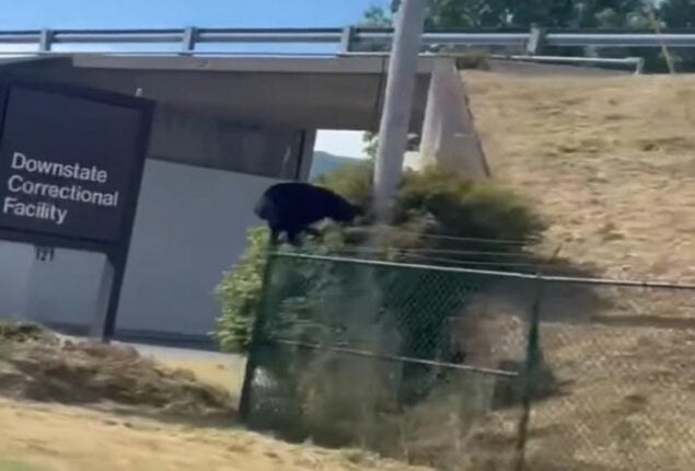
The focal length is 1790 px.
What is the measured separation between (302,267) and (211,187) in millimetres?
20418

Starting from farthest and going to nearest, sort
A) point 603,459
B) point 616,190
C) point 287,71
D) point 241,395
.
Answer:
point 287,71, point 616,190, point 241,395, point 603,459

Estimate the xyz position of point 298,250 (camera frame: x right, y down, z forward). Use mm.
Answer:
(-508, 152, 18500)

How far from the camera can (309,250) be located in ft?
60.7

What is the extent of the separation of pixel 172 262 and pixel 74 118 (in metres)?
16.2

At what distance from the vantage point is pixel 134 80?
116 ft

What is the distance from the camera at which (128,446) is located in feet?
48.3

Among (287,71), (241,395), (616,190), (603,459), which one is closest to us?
(603,459)

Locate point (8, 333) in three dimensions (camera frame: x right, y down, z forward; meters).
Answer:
(-3.72, 1.08, 19.69)

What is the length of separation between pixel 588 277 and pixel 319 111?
1594 centimetres

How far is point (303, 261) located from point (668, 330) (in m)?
3.54

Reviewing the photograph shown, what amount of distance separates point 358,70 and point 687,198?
1064 centimetres

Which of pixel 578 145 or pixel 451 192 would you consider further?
pixel 578 145

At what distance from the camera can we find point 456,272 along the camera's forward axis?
15.7 m

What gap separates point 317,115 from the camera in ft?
114

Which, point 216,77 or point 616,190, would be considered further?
point 216,77

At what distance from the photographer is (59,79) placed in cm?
3616

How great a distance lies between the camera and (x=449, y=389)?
50.4 feet

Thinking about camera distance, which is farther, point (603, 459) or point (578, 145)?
point (578, 145)

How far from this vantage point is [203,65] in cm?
3366

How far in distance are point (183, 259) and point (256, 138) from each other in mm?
2937

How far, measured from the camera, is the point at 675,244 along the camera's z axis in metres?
19.5

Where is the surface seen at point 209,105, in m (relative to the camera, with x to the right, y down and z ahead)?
(-2.70, -2.54, 35.19)
